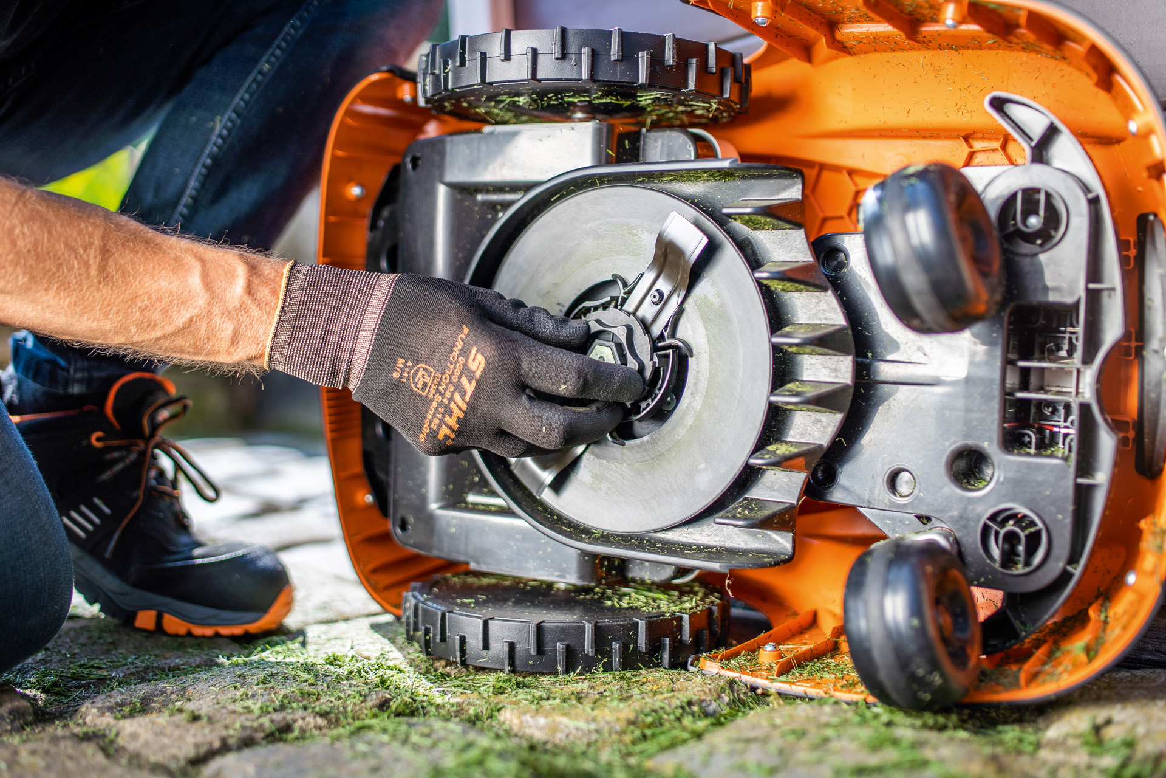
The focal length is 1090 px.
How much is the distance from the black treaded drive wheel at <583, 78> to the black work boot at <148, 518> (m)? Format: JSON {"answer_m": 0.45}
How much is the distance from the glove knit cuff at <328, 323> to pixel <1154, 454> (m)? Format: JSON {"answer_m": 0.43}
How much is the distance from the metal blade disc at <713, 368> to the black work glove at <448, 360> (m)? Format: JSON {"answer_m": 0.14}
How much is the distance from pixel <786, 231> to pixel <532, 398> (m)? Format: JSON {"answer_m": 0.16}
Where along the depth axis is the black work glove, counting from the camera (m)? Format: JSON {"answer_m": 0.59}
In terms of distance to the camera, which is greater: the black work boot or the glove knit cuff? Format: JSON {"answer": "black work boot"}
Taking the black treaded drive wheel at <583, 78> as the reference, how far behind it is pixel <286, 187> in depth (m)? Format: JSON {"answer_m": 0.23}
